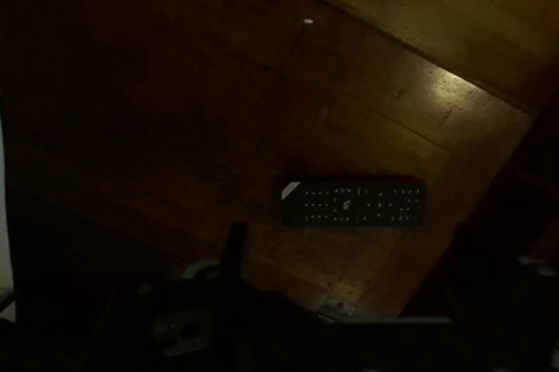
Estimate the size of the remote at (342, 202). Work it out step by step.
True span ≈ 15.7 cm
Opposite edges: (281, 202), (424, 202)
Apparent span = 424 − 281 = 143 px
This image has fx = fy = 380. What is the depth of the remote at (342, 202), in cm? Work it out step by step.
Depth = focal length × true span / apparent span = 380 × 15.7 / 143 = 41.7 cm
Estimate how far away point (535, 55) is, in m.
1.080
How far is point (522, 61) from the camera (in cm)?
108.6
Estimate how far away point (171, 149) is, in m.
0.428
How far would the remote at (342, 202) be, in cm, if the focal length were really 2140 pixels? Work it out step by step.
Depth = focal length × true span / apparent span = 2140 × 15.7 / 143 = 235.0 cm
